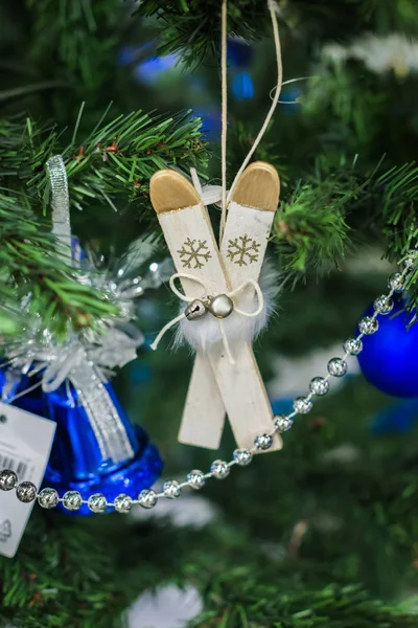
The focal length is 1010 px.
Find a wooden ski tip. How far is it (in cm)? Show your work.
Position in the image: (258, 187)
Opposite edges: (249, 206), (269, 163)
Size in pixels = sqrt((269 - 249)^2 + (206 - 163)^2) = 47 px
Physical size ≈ 1.8 cm
Distance from the camera = focal length * physical size / size in pixels = 1010 * 1.8 / 47 = 38.7 cm
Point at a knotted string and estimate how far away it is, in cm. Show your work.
Position in the image: (209, 297)
Opposite edges: (162, 328), (263, 301)
Size in pixels = sqrt((263 - 162)^2 + (328 - 301)^2) = 105 px
Physical size ≈ 4.1 cm
Distance from the camera = focal length * physical size / size in pixels = 1010 * 4.1 / 105 = 39.4 cm
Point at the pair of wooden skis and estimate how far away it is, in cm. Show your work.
Position in the image: (222, 278)
Opposite edges: (238, 446), (247, 167)
Size in pixels = sqrt((247 - 238)^2 + (446 - 167)^2) = 279 px
Physical size ≈ 11.0 cm
Distance from the camera = focal length * physical size / size in pixels = 1010 * 11.0 / 279 = 39.8 cm
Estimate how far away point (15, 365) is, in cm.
43.6
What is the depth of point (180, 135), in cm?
38.8
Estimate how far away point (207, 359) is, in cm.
41.5
